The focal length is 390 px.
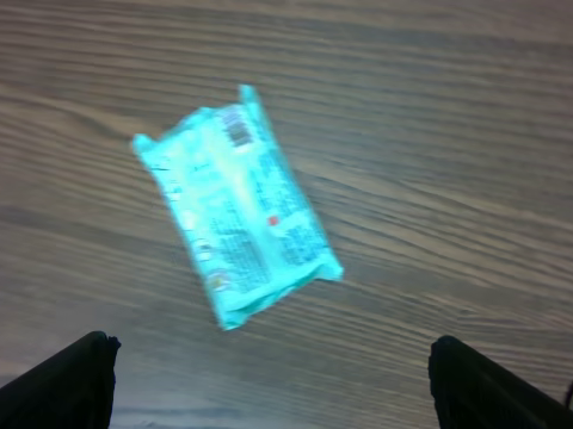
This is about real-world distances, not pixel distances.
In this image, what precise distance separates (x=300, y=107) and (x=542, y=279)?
0.195 meters

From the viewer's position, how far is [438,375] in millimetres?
91

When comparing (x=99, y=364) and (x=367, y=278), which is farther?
(x=367, y=278)

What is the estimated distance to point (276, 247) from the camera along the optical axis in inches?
8.76

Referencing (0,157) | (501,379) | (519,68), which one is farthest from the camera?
(519,68)

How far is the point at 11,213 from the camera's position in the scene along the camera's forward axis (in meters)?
0.238

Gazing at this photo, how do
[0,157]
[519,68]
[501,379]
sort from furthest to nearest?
[519,68] > [0,157] > [501,379]

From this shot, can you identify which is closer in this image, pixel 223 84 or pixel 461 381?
pixel 461 381

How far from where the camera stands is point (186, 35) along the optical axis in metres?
0.249

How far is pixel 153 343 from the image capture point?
0.785ft

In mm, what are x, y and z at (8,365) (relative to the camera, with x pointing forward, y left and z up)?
(234, 171, -93)

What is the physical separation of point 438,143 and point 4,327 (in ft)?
0.980

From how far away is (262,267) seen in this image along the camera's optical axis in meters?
0.220

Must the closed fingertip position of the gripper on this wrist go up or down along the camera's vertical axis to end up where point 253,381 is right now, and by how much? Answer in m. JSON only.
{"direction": "down", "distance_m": 0.071}

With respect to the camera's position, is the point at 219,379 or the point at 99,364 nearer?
the point at 99,364

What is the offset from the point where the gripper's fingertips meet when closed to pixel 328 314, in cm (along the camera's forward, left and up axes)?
(15.1, -2.8, -2.9)

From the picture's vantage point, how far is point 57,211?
239 millimetres

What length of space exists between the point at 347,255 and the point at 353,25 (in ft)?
0.499

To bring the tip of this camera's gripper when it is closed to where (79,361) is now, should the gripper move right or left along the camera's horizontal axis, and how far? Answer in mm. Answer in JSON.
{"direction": "left", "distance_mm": 41}

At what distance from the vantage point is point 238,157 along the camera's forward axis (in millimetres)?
225

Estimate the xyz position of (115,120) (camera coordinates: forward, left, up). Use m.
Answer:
(0.244, 0.109, 0.060)

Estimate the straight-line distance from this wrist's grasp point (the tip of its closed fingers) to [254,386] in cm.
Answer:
16.5

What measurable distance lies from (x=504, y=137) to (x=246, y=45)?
0.595 feet

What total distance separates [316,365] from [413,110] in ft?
0.580

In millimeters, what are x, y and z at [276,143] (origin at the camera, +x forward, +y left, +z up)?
(249, 7, 46)

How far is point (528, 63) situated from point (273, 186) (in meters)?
0.195

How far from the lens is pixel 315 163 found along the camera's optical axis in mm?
250
